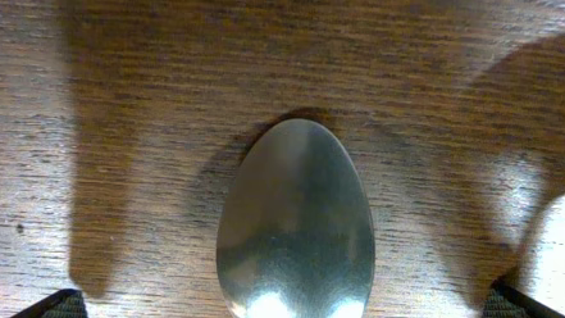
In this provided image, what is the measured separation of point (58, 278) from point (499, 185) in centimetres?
9.6

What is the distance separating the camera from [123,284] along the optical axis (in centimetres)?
9.6

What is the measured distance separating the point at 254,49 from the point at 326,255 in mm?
36

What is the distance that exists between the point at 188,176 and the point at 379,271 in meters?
0.05

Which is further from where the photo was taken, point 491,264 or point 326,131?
point 491,264

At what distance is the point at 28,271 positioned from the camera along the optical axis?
9.4 cm

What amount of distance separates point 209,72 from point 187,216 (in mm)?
31

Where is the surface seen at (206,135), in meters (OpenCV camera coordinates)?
(-0.013, -0.004, 0.070)

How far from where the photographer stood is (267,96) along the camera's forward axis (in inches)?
2.59

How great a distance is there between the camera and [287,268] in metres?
0.07

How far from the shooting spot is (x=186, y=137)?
0.07 metres

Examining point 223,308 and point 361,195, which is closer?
point 361,195

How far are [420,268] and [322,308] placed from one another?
2.8 centimetres

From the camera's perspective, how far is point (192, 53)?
0.203ft

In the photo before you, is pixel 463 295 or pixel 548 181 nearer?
pixel 548 181

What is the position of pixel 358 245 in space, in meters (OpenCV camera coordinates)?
(0.013, 0.015, 0.072)

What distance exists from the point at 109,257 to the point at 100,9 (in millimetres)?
54

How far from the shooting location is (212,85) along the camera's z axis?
65 mm

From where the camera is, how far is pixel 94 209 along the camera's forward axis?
0.268 feet

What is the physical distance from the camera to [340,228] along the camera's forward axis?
7.0 cm

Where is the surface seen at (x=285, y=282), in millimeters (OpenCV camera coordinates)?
(0, 21, 72)
